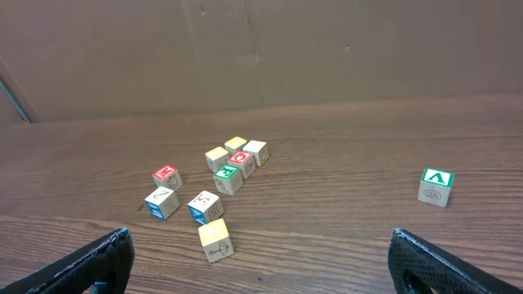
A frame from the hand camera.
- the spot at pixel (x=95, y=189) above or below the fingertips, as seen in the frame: above
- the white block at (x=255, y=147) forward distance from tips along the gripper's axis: 32 centimetres
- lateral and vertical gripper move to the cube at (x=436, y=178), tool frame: right 20 centimetres, then down 9 centimetres
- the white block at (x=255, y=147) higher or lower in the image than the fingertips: higher
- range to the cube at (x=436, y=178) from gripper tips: 29 centimetres
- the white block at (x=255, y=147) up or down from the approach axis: down
